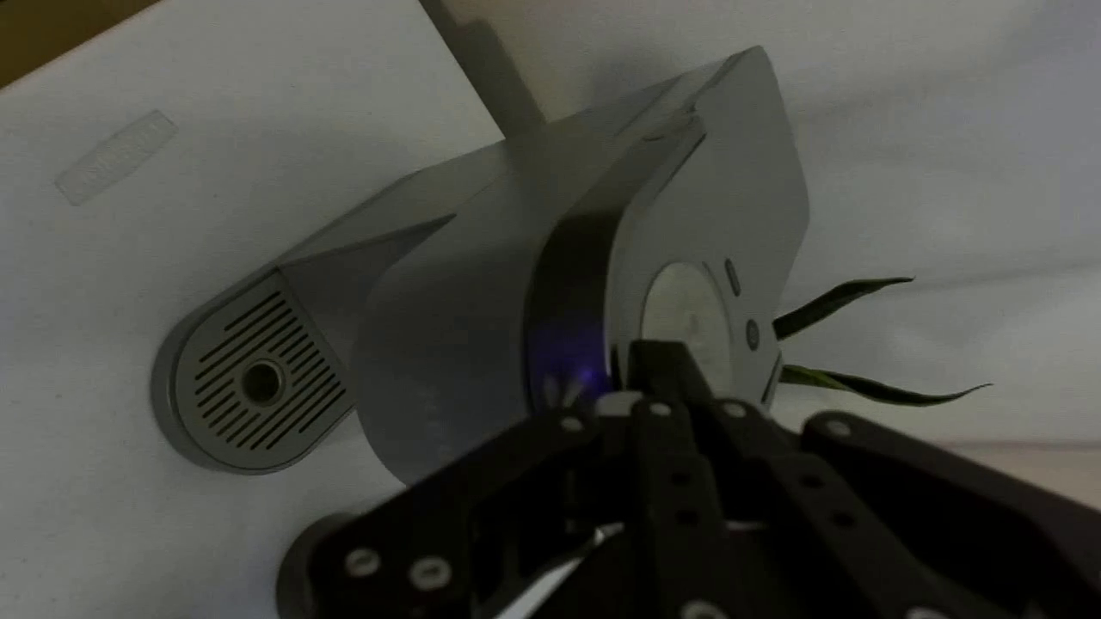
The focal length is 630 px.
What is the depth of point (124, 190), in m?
0.356
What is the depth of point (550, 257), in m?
0.194
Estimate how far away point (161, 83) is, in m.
0.377
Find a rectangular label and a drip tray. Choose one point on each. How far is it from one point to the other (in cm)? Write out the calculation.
Rectangular label: pixel (116, 158), depth ≈ 35.4 cm
Drip tray: pixel (233, 377), depth ≈ 37.3 cm
Gap across the image ≈ 13.7 cm
Depth gap = 37.3 − 35.4 = 1.9 cm
Total distance = √(gap across the image² + depth gap²) = √(13.7² + 1.9²) = 13.8 cm
